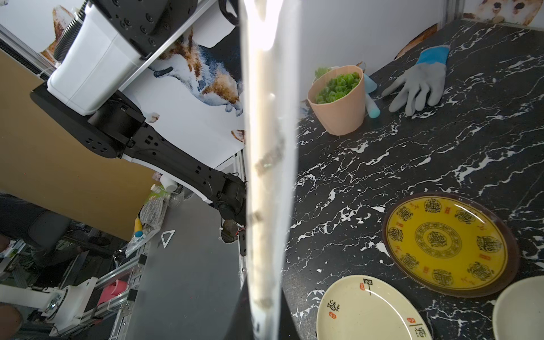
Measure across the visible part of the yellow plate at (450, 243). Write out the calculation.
Actual size ≈ 14.5 cm
Opposite edges: (434, 290), (467, 199)
Size in pixels = sqrt((467 - 434)^2 + (290 - 199)^2) = 97 px
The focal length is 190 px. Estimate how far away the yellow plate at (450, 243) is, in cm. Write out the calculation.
Distance from the camera = focal length * actual size / size in pixels = 190 * 14.5 / 97 = 28.4 cm
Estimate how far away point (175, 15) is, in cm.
16.7
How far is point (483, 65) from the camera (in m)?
0.426
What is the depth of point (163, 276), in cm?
61.1
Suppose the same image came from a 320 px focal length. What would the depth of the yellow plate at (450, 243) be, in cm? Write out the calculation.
Distance from the camera = focal length * actual size / size in pixels = 320 * 14.5 / 97 = 47.8 cm
